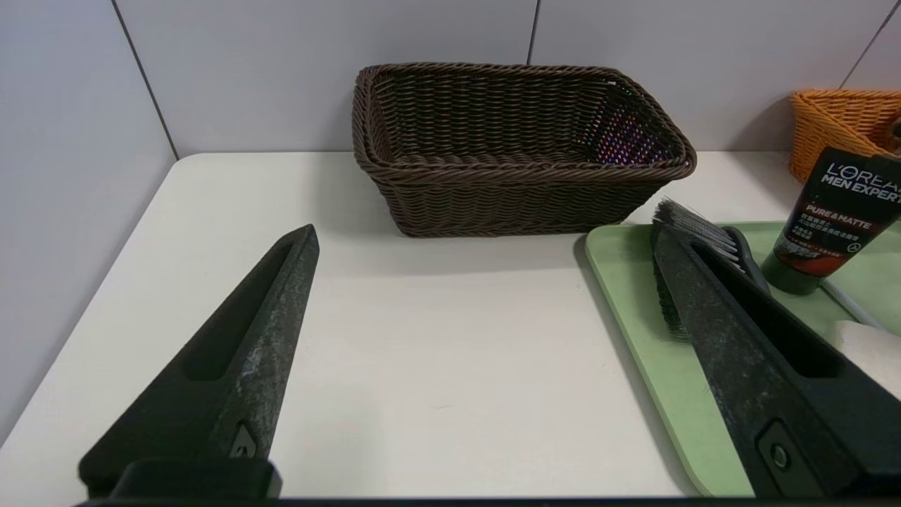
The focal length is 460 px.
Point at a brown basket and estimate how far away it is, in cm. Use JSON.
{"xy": [521, 141], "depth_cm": 54.1}
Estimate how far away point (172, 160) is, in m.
0.518
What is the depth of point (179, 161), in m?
0.514
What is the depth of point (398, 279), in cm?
40.0
